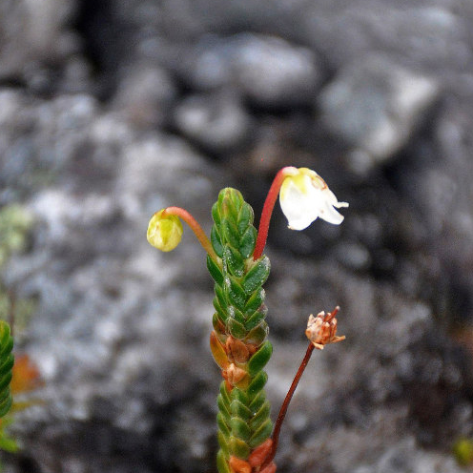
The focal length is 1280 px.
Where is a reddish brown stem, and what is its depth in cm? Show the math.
Location: (288, 400)
Edge pixels: (268, 460), (310, 344)
Size in pixels = √((310 - 268)² + (460 - 344)²) = 123 px
True size ≈ 1.6 cm
Depth = focal length × true size / size in pixels = 1280 × 1.6 / 123 = 16.7 cm
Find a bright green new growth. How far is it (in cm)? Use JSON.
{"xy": [237, 338], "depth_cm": 15.4}
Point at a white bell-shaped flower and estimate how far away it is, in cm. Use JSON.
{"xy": [308, 199], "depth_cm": 16.5}
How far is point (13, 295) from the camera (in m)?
0.191
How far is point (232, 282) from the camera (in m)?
0.151
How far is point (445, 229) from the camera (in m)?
0.196
